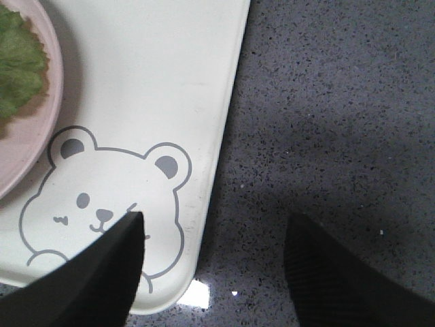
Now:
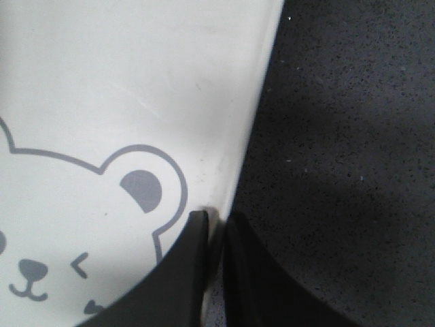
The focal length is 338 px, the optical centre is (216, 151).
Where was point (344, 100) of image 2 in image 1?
[359, 148]
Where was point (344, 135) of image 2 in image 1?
[362, 186]
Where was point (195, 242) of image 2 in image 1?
on the gripper
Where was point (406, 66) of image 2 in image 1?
[423, 112]
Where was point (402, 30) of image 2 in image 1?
[415, 74]
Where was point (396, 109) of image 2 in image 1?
[415, 157]
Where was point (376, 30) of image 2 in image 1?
[389, 75]
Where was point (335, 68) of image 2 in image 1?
[348, 115]
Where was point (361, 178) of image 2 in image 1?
[382, 233]
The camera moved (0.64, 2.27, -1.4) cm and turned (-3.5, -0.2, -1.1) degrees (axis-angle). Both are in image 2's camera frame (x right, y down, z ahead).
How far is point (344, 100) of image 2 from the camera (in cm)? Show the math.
Match in image 1: (359, 148)
Lens distortion: small
With the camera's turn undone = (359, 148) rotated by (3.5, 0.2, 1.1) degrees = (361, 130)
Disparity in y = 130 - 100 = 30 px
Pixels from centre = 130 - 151 = -21 px
Depth = (focal length × move down - pixels from centre × move ahead) / disparity = (338 × 2.27 - (-21) × (-1.4)) / 30 = (767.26 - 29.4) / 30 = 737.86 / 30 = 24.6 cm
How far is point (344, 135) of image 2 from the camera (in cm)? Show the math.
Match in image 1: (362, 186)
Lens distortion: small
With the camera's turn undone = (362, 186) rotated by (3.5, 0.2, 1.1) degrees = (362, 168)
Disparity in y = 168 - 135 = 33 px
Pixels from centre = 168 - 151 = 17 px
Depth = (focal length × move down - pixels from centre × move ahead) / disparity = (338 × 2.27 - 17 × (-1.4)) / 33 = (767.26 - (-23.8)) / 33 = 791.06 / 33 = 24.0 cm
